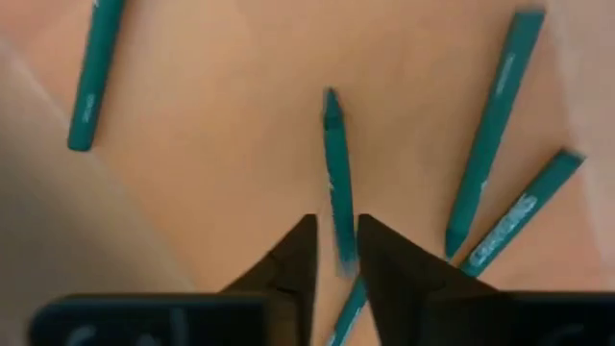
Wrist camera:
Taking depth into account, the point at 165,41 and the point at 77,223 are 0.094 metres apart.
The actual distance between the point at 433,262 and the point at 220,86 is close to 0.088 metres.
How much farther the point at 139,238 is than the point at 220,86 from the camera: 0.030 metres.
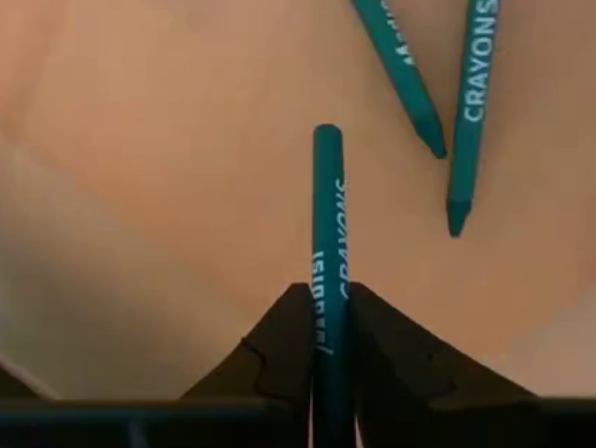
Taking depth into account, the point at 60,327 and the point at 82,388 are 0.049 metres apart.
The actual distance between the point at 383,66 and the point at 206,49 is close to 0.056 metres.
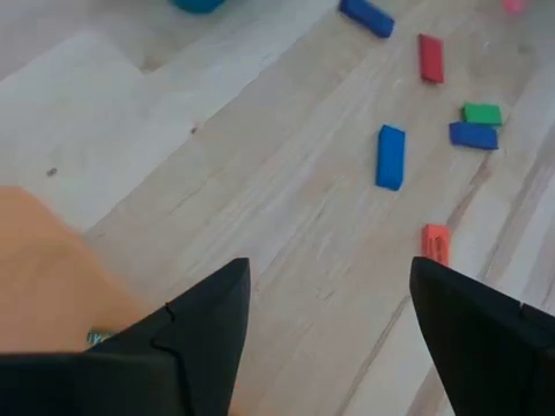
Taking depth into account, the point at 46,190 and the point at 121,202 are 0.039 metres apart.
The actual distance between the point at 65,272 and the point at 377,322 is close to 0.198 metres.
